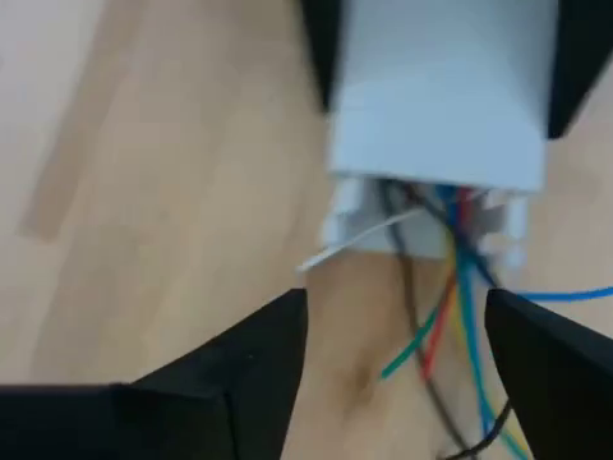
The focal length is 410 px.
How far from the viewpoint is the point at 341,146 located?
0.336ft

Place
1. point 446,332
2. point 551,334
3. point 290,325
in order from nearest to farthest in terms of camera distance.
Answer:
point 551,334 < point 290,325 < point 446,332

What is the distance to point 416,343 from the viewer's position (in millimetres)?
146

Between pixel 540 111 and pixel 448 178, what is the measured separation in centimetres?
3.0

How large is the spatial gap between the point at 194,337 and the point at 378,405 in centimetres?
7.0

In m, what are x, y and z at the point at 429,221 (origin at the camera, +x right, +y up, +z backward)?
(0.045, 0.003, -0.146)

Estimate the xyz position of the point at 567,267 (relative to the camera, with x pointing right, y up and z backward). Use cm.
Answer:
(9.8, -1.4, -14.6)

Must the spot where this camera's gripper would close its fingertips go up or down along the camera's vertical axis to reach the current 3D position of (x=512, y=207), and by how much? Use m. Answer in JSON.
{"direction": "up", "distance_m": 0.026}

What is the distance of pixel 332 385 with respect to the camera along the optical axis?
146 millimetres

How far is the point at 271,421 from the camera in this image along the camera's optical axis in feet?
0.271

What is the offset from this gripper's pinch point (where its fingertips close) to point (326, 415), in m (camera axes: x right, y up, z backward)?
(-0.014, -0.046, -0.038)

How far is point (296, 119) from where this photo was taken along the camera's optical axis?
15.2cm

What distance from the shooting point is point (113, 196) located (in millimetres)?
154

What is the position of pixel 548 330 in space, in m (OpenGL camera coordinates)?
(0.045, -0.019, -0.072)

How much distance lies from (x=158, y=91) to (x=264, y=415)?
0.123 metres

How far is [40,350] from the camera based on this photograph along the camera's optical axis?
0.498 ft

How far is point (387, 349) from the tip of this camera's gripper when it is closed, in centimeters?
4.6

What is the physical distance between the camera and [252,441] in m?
0.072

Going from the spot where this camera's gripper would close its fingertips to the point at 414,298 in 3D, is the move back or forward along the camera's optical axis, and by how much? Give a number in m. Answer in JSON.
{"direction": "forward", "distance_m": 0.039}

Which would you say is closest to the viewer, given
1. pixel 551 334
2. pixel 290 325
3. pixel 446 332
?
pixel 551 334

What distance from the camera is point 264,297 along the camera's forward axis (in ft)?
0.493

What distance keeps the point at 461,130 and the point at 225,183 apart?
86mm

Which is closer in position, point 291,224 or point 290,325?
point 290,325

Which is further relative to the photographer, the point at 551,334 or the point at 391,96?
the point at 391,96

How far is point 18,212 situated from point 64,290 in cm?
3.2

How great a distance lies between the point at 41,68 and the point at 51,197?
0.046m

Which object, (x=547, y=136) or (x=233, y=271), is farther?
(x=233, y=271)
